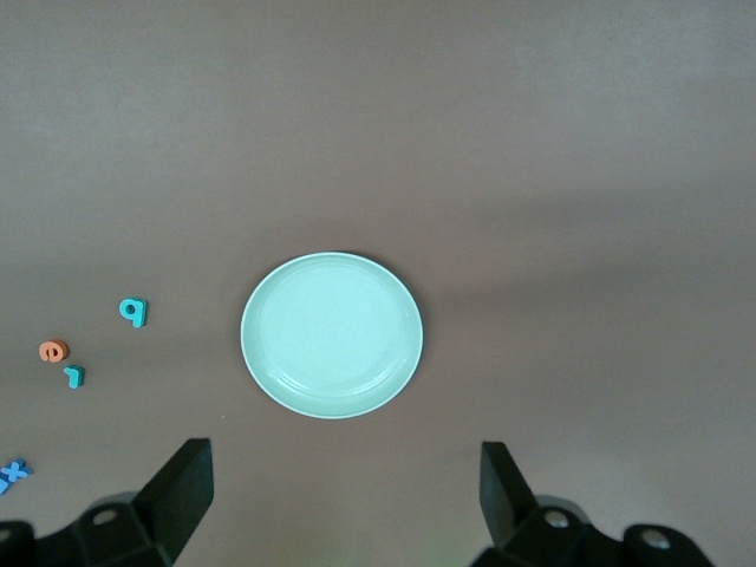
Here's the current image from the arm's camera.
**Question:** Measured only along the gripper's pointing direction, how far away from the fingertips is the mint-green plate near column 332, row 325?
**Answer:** 0.355 meters.

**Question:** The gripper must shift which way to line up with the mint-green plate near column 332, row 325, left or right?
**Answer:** Left.

